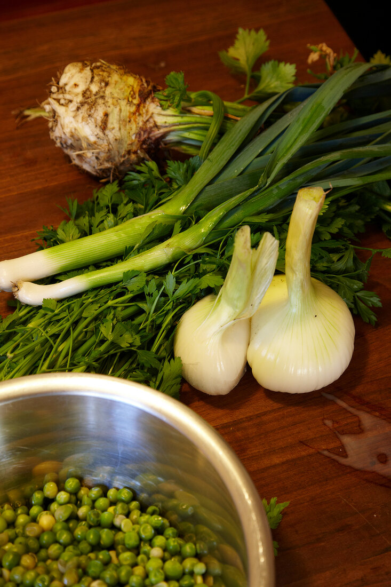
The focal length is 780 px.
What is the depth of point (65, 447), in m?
0.505
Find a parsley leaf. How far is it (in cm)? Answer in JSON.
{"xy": [274, 515], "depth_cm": 50.5}
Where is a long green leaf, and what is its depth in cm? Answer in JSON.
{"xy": [311, 117], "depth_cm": 61.0}
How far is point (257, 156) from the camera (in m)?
0.643
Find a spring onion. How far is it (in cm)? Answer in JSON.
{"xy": [300, 316], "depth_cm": 54.5}
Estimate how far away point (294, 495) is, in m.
0.532
